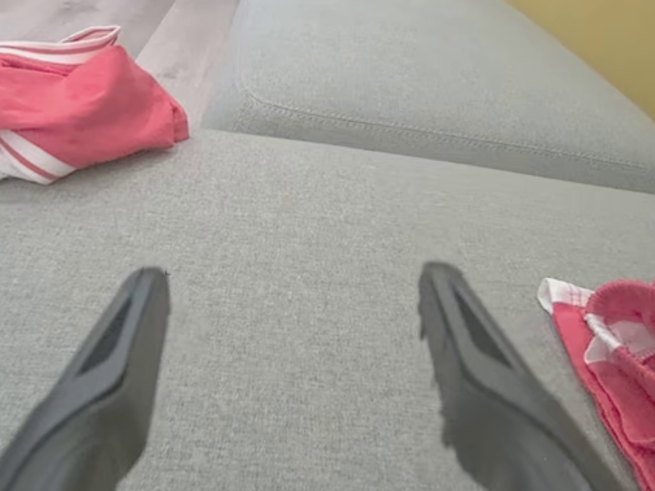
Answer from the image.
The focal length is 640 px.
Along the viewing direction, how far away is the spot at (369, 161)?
That's 47.8cm.
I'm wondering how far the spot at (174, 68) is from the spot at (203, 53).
It's about 17.6cm.
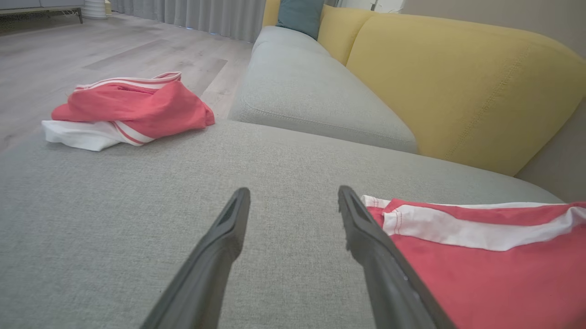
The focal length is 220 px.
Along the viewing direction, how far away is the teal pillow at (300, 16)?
That's 227.9cm.
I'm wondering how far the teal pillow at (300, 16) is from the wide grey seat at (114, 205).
It's about 268.2cm.
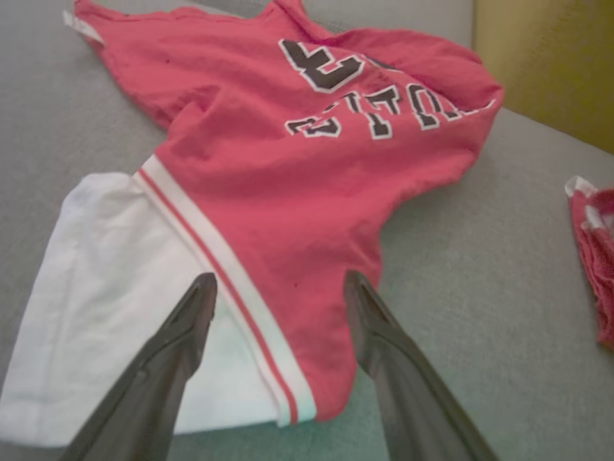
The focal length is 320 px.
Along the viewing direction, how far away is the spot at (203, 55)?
That's 25.6cm.
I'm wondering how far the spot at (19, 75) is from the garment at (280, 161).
It's about 23.0cm.
